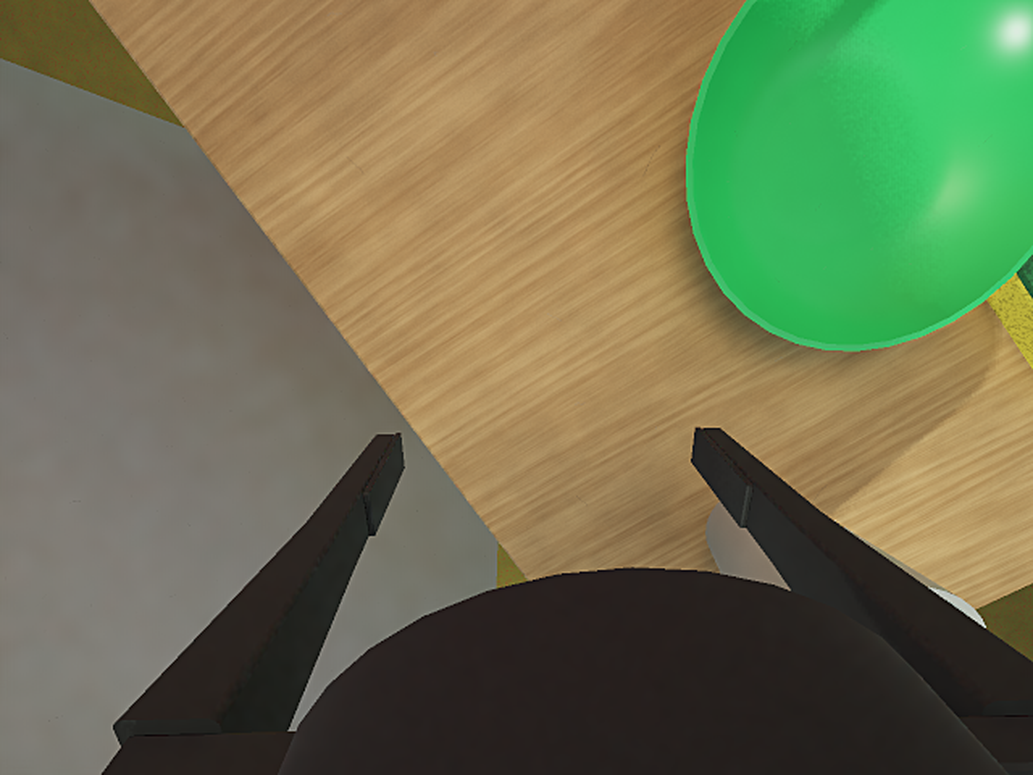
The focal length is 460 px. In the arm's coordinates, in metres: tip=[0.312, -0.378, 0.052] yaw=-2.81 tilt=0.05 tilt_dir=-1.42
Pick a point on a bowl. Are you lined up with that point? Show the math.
Bowl: at (864, 163)
Where the gripper would land: (529, 359)
Offset right in the image: about 0.166 m
Offset up in the image: about 0.096 m
Image right, in the arm's axes = (cos(yaw), sin(yaw)) = (cos(-2.81), sin(-2.81)) = (-0.946, -0.326)
Image up, in the arm's axes = (-sin(yaw), cos(yaw)) = (0.326, -0.946)
Move = offset right * image right + offset up * image up = 0.166 * (-0.946, -0.326) + 0.096 * (0.326, -0.946) = (-0.126, -0.145) m
Goal = tip + move = (0.312, -0.378) + (-0.126, -0.145) = (0.186, -0.523) m
Distance to move = sqrt((-0.126)^2 + (-0.145)^2) = 0.192 m
Lined up (within 0.02 m)? 0.192 >= 0.02, so no
